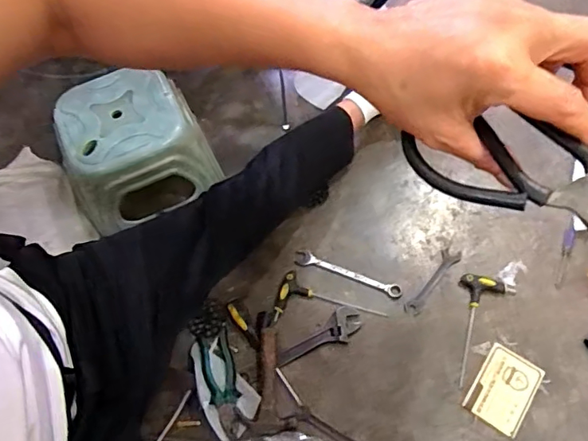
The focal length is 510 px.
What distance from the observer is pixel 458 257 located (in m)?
0.984

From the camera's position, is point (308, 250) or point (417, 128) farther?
point (308, 250)

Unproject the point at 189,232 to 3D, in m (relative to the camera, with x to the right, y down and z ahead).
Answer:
(-0.153, 0.017, 0.738)

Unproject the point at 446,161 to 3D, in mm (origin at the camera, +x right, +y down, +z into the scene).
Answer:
(318, -122, 1056)

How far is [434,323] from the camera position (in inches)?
36.76

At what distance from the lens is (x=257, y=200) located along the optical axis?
824 millimetres

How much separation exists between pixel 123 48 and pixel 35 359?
270 millimetres

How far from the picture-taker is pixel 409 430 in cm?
85.7

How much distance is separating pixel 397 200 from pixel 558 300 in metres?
0.353

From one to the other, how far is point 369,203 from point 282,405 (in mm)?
431

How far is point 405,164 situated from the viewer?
1051mm

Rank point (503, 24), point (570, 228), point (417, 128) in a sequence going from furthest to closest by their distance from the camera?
point (570, 228) → point (417, 128) → point (503, 24)

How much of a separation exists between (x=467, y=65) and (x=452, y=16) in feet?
0.122

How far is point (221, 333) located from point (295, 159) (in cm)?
35.1

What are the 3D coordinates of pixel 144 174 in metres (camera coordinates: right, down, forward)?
(-0.263, -0.081, 0.889)

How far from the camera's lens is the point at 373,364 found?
3.000 ft

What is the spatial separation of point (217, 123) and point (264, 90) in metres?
0.154

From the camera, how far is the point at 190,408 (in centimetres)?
88.8

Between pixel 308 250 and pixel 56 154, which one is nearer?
pixel 308 250

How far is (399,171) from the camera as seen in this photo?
3.453 ft

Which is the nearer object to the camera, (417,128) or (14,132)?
(417,128)

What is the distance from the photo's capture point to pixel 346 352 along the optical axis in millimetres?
926

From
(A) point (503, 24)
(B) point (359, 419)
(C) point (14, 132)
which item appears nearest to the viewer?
(A) point (503, 24)
